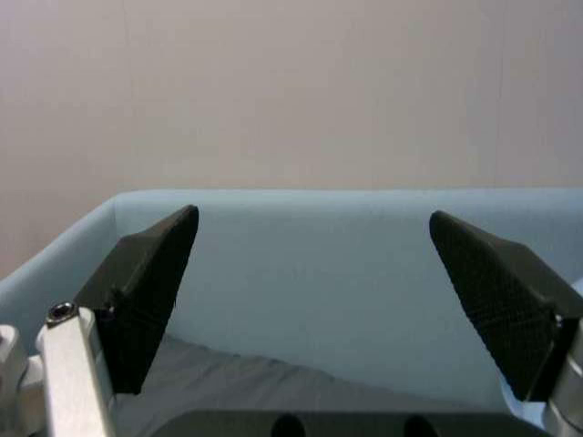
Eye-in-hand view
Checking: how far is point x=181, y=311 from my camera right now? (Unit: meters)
1.023 meters
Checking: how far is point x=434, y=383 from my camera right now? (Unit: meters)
0.744 meters
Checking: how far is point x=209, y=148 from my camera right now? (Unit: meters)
1.002 meters
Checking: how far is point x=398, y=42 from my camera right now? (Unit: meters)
0.740 meters
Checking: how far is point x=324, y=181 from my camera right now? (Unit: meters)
0.871 meters
